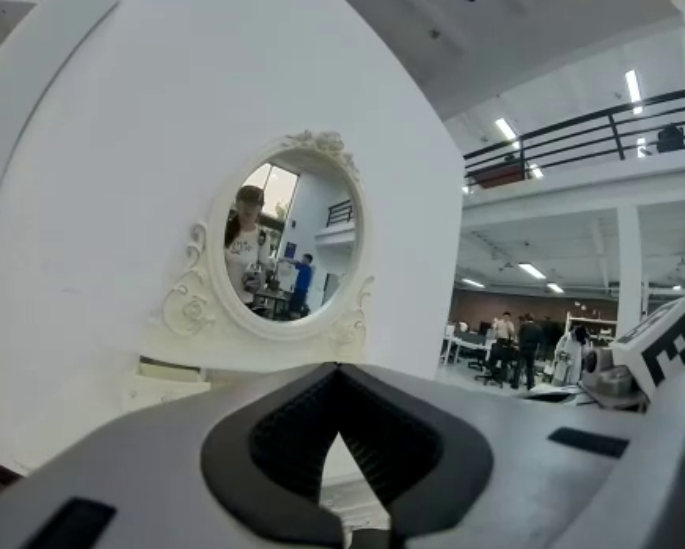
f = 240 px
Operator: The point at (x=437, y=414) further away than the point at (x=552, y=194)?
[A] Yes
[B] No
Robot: B
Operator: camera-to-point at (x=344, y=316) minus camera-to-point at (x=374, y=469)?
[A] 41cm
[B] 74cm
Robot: B
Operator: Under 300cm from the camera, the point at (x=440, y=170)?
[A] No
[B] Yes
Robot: B
